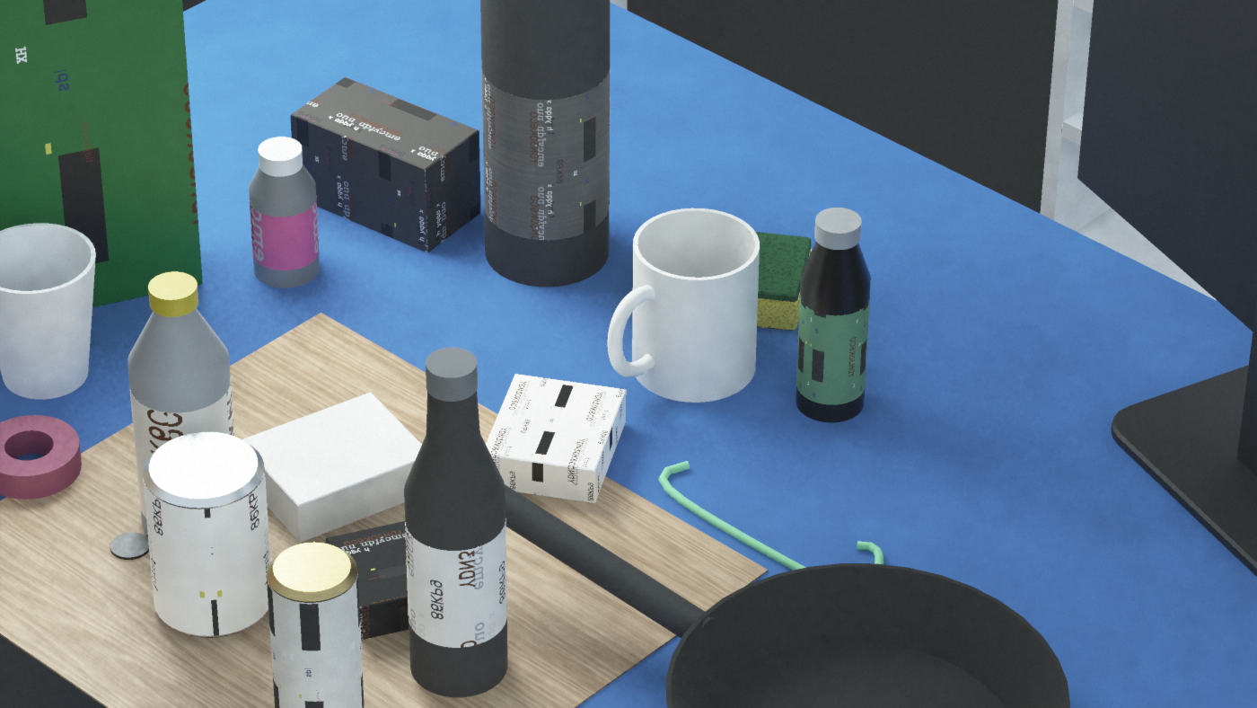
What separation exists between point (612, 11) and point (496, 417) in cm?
53.0

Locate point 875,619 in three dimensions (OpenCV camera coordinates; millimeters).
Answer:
(153, 164, 2374)

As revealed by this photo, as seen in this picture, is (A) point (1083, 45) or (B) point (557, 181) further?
(A) point (1083, 45)

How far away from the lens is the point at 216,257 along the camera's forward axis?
106.84 inches

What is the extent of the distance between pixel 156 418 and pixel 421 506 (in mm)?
221

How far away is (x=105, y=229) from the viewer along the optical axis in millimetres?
2630

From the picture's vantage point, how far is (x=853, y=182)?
9.172 feet

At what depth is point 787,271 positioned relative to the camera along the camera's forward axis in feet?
8.695

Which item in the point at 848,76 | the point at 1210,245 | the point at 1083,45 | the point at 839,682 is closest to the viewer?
the point at 839,682

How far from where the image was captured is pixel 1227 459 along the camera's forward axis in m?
2.517

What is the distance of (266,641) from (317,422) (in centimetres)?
18.6

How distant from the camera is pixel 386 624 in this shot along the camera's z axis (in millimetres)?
2377

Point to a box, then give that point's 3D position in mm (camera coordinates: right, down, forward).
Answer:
(336, 465), at (-188, 72, 2469)

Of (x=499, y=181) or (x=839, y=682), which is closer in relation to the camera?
(x=839, y=682)

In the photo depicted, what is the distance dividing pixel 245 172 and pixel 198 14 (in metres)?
0.226

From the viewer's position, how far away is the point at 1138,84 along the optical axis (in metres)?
2.548

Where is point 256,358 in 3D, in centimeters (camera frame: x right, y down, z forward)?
(-25.4, 0.3, 261.5)

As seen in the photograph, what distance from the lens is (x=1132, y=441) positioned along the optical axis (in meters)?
2.532
